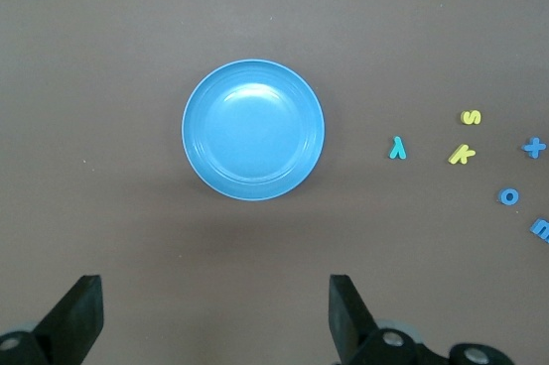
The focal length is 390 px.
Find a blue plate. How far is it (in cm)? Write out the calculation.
Pixel: (253, 131)
Opposite edges: (181, 130), (325, 130)
Size in the image = 325 - 181 = 144 px
Real size ≈ 20.0 cm
Distance = focal length · real size / size in the image = 390 · 20.0 / 144 = 54.2 cm
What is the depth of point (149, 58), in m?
0.551
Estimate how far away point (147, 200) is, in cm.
57.7
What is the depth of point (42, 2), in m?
0.546
